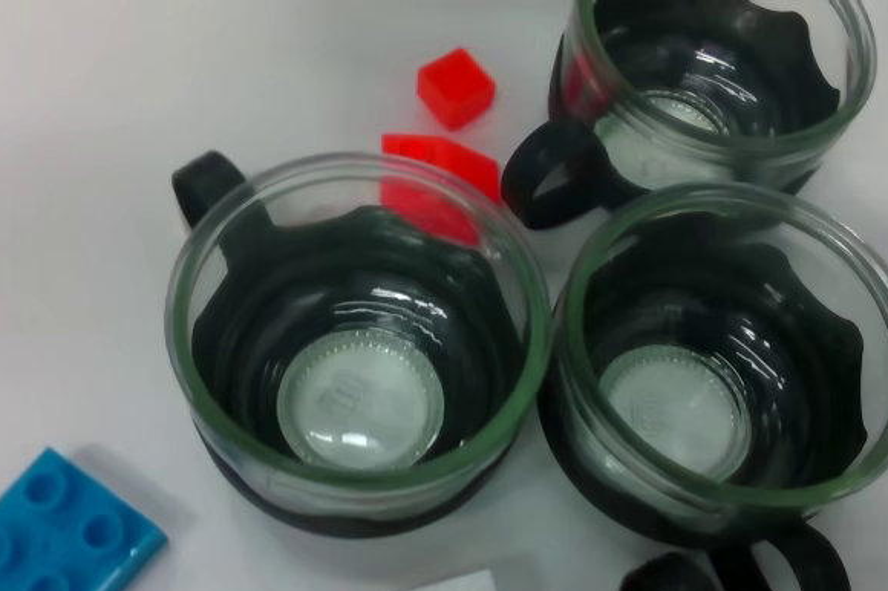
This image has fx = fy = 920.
the small red block at [455, 88] grip opening (centimetres) ... 1.8
